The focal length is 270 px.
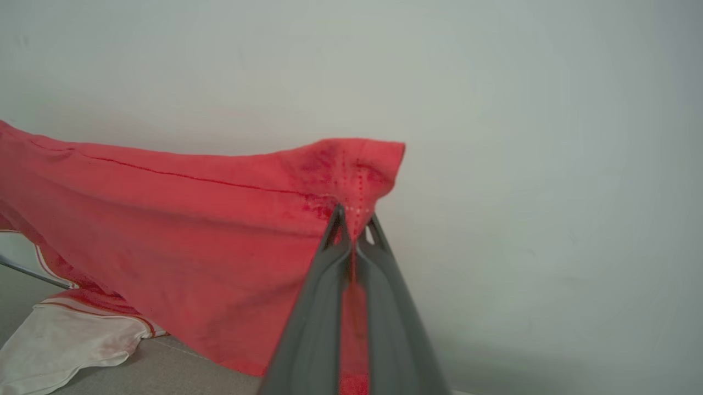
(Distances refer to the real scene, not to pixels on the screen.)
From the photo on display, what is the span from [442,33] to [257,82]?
0.140 meters

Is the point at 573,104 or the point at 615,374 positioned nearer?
the point at 573,104

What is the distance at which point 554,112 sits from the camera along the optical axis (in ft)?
0.600

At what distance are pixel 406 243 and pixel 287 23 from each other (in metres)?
0.219

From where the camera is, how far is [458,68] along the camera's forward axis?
0.180 meters

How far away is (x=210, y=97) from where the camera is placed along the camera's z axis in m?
0.228

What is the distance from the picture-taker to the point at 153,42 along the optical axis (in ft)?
0.690

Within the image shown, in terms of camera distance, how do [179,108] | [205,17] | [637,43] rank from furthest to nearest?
1. [179,108]
2. [205,17]
3. [637,43]

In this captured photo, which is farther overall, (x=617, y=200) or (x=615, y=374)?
(x=615, y=374)

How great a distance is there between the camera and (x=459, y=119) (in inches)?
7.82

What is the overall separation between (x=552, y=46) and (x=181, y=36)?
26.3cm

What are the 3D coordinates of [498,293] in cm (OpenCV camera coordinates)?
(16.5, 11.1, 29.3)

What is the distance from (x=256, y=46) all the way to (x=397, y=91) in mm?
110

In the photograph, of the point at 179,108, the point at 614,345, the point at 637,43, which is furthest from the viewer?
the point at 614,345

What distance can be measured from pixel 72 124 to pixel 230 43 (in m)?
0.226

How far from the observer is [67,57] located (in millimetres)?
232

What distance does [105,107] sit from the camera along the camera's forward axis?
0.255m

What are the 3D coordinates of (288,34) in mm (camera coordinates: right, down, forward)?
(-44, -113, 189)

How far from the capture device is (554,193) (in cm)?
21.6

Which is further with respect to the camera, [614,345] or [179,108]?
[614,345]

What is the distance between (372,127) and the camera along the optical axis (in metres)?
0.215

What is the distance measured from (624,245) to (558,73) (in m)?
0.176

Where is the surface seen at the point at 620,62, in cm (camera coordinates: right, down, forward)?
(17.0, -8.3, 15.9)
